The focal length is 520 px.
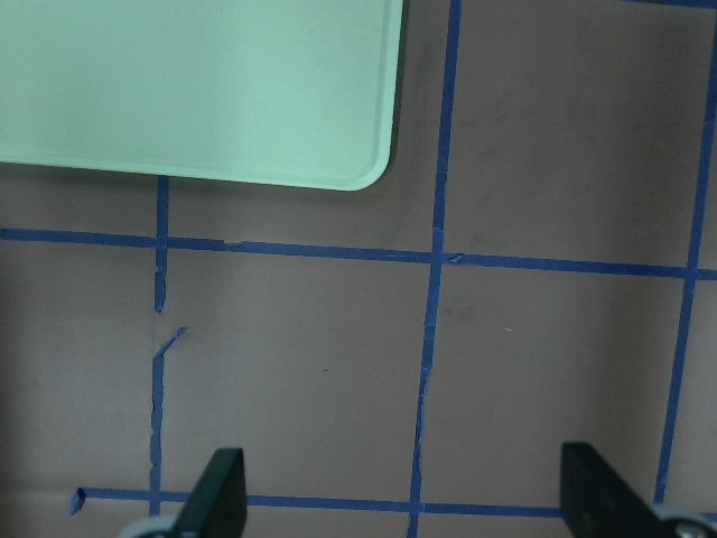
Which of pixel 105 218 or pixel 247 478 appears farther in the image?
pixel 247 478

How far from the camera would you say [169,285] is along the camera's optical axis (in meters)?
0.462

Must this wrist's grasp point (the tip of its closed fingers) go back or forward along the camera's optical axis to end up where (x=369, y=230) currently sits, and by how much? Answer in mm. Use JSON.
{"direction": "forward", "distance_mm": 303}

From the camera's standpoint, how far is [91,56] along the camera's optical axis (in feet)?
1.421

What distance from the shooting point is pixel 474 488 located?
1.637 ft

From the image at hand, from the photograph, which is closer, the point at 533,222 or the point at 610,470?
the point at 610,470

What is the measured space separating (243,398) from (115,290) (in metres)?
0.149

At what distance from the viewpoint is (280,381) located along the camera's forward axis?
478 millimetres

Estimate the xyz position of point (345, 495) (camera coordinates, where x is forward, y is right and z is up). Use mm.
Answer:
(494, -14, -214)

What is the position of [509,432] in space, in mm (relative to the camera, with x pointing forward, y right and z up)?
(493, 142, -153)

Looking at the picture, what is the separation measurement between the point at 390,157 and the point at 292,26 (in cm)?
13.6

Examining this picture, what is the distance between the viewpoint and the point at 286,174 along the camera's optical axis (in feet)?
1.485

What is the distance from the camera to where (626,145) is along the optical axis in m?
0.464

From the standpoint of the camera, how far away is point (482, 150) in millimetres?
459

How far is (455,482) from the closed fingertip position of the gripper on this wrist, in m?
0.375

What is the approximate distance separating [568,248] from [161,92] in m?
0.382

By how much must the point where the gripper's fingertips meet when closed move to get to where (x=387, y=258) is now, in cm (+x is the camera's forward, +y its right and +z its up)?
(30.7, 1.2, 6.9)

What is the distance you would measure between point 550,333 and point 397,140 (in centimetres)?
22.6

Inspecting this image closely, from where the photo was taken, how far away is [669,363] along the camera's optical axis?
49.1 centimetres

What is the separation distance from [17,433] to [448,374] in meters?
0.398

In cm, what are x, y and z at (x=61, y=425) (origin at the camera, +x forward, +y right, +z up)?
(47.3, -27.3, -14.1)

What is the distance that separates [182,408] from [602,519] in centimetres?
42.4

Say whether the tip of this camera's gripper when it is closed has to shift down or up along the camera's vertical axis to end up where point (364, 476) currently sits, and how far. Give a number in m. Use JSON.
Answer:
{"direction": "down", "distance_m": 0.138}

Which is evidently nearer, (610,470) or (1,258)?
(610,470)

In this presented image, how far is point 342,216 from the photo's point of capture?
46.1 centimetres
